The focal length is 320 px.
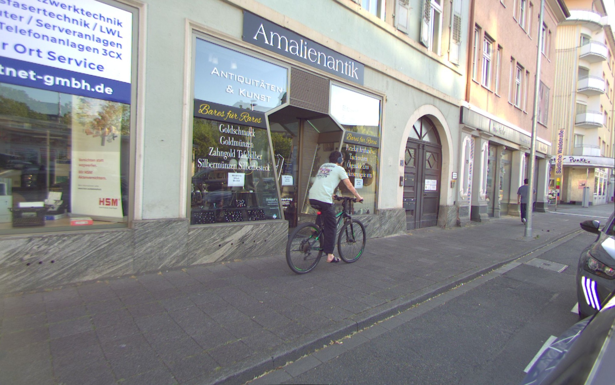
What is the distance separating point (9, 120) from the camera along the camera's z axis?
12.2 meters

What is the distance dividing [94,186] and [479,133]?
1195 cm

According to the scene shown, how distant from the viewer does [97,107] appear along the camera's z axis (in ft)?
14.0

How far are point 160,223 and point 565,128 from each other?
32574 millimetres

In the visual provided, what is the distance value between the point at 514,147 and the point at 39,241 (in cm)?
1727

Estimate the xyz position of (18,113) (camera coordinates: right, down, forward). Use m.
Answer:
(-8.60, -2.19, 9.58)

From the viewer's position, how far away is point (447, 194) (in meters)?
10.2

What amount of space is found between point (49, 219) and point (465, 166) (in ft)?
35.2

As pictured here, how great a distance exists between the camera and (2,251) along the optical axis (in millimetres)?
3254

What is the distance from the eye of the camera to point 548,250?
722 centimetres

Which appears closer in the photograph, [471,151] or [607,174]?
[471,151]

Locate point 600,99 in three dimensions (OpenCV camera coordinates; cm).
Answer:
(2892, -833, 3092)

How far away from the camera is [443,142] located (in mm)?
10139

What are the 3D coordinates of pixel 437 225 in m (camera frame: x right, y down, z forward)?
(4.13, 1.09, 9.80)

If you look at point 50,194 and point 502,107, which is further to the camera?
point 502,107

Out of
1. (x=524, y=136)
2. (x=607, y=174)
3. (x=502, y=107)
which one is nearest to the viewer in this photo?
(x=502, y=107)

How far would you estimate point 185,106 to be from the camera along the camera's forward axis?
14.7 feet

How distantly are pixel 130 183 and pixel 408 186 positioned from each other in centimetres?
718

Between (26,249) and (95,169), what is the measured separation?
1.20 meters

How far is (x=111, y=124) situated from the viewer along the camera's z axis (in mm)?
4152

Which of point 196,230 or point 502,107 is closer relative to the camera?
point 196,230

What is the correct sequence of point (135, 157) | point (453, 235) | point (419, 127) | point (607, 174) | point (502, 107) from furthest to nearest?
point (607, 174)
point (502, 107)
point (419, 127)
point (453, 235)
point (135, 157)

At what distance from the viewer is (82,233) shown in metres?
3.70
